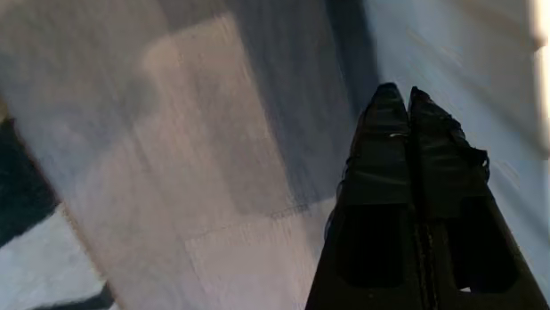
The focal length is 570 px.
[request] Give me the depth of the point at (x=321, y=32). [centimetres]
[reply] 51.0
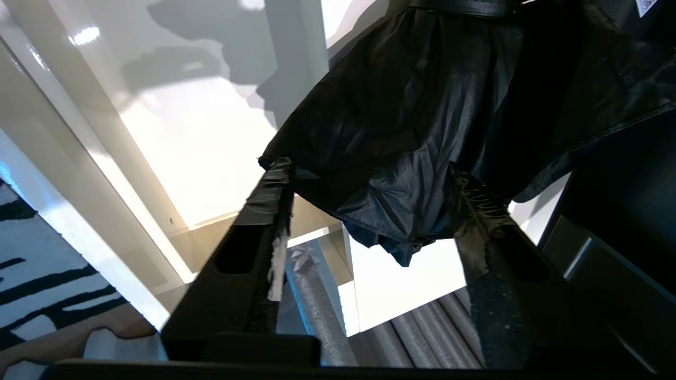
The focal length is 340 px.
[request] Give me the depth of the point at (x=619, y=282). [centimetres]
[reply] 60.4
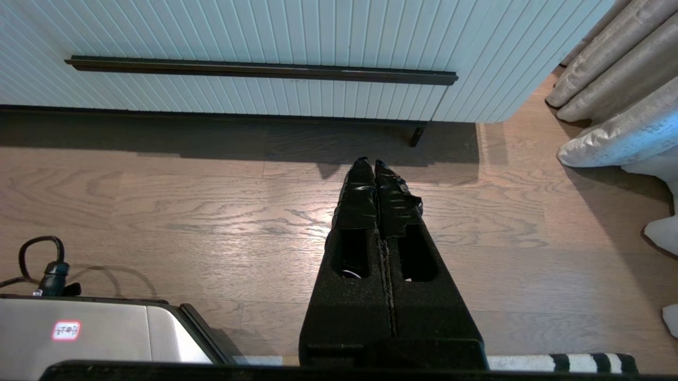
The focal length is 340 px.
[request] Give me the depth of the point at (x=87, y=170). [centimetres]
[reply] 75.2
